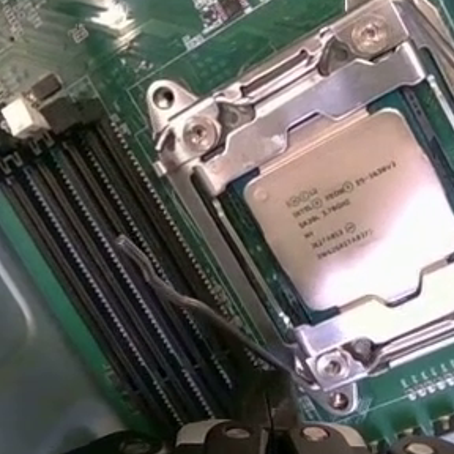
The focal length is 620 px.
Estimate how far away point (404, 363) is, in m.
0.167
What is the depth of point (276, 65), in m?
0.148
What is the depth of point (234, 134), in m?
0.152
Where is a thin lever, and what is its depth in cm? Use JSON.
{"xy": [208, 312], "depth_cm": 17.3}
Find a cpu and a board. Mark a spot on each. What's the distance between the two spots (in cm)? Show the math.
Cpu: pixel (366, 212), depth ≈ 15.0 cm
Board: pixel (24, 29), depth ≈ 16.5 cm
Gap in the image plane ≈ 10.0 cm
Depth gap = 16.5 − 15.0 = 1.5 cm
Distance = √(gap in the image plane² + depth gap²) = √(10.0² + 1.5²) = 10.1 cm
